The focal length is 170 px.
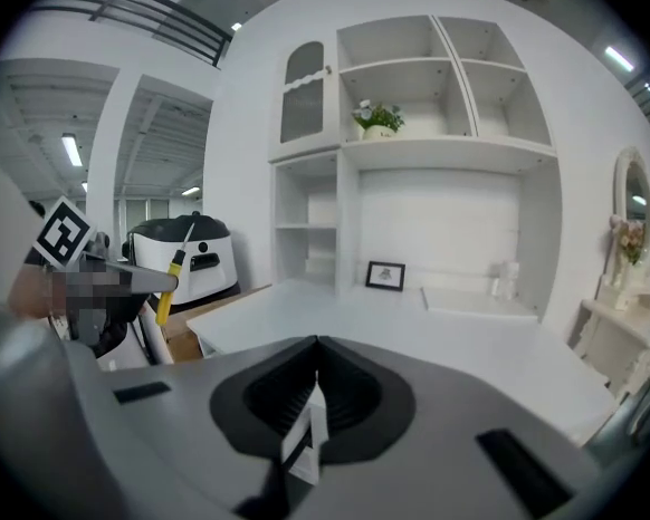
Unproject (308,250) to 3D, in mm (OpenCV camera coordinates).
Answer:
(-84, -49, 861)

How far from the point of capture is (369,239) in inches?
28.26

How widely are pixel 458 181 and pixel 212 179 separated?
1.664m

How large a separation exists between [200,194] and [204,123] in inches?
145.40

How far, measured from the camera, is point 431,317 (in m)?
0.421

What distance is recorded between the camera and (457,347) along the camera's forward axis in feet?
0.942

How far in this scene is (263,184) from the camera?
36.28 inches

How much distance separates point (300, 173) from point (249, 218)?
0.526m

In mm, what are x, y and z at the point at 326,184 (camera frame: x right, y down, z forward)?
(9, -362, 759)

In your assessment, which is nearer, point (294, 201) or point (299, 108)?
point (299, 108)

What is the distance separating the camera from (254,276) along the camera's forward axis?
1091 millimetres

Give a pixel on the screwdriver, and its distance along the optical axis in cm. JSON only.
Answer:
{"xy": [172, 271], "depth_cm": 18.7}

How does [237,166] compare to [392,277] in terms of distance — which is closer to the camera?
[392,277]

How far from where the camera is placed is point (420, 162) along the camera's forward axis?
515mm

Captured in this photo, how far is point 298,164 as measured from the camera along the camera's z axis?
571mm

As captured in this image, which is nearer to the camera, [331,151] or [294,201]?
[331,151]

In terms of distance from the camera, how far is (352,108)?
512 mm

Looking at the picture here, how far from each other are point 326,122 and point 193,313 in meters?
0.842
